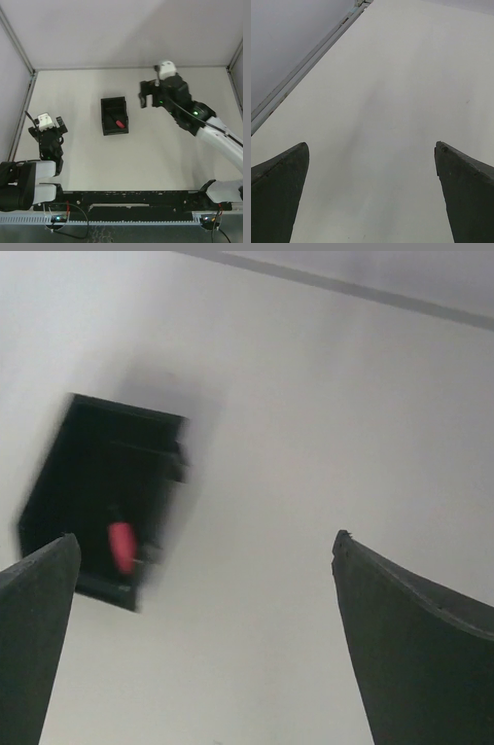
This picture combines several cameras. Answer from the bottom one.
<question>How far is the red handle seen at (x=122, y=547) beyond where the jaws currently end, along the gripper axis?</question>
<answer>Approx. 14.7 centimetres</answer>
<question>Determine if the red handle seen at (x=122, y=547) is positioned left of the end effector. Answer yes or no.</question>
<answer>Yes</answer>
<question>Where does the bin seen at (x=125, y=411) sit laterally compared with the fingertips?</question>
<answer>7.6 centimetres left</answer>
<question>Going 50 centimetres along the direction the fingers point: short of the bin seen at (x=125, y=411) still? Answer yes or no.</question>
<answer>No</answer>
